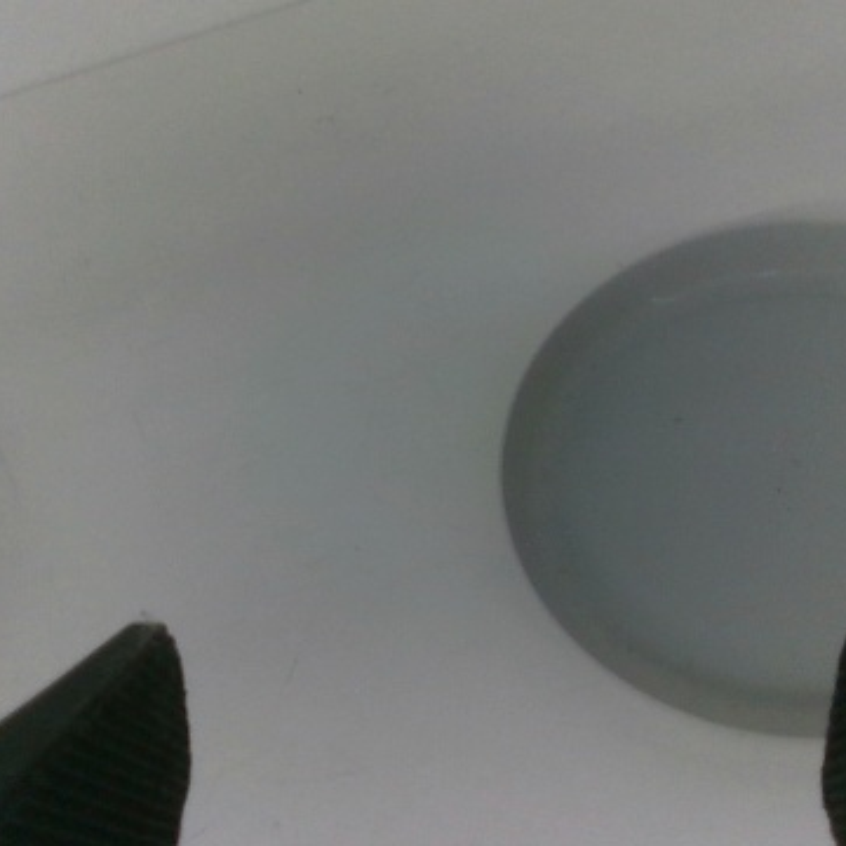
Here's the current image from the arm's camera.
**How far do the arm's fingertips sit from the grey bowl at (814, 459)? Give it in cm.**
Around 26.6 cm, I'd say.

